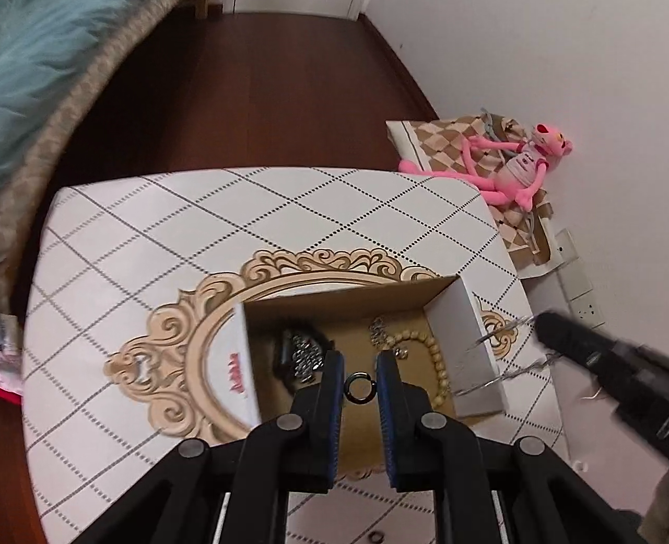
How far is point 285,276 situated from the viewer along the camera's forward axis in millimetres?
295

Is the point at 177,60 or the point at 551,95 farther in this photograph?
the point at 177,60

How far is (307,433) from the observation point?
7.8 cm

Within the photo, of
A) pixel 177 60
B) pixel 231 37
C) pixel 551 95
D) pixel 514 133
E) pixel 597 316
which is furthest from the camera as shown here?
pixel 231 37

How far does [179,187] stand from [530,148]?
0.780 meters

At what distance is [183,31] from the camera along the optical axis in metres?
1.324

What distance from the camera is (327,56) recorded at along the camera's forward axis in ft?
4.544

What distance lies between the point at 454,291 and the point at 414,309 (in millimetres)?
52

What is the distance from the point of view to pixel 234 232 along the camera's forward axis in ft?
1.000

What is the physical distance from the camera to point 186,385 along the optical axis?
0.232m

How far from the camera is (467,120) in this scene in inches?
32.17

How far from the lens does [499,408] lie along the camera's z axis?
0.679 ft

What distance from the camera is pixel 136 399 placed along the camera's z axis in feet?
0.703

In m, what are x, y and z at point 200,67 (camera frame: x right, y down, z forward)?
(-0.625, -0.923, 1.151)

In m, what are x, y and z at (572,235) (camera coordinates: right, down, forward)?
(0.592, -0.095, 0.640)

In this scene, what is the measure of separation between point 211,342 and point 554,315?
0.248m

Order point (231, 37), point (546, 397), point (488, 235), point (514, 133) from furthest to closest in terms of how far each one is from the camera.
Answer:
point (231, 37), point (514, 133), point (488, 235), point (546, 397)

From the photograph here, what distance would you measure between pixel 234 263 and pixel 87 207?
200 mm

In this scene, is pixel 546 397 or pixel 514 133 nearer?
pixel 546 397

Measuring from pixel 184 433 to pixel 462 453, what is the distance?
22.9cm

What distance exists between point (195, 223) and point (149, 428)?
19.7 centimetres

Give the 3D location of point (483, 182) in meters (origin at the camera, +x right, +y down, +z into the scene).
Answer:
(0.385, -0.237, 0.750)

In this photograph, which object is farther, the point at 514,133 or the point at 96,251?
the point at 514,133
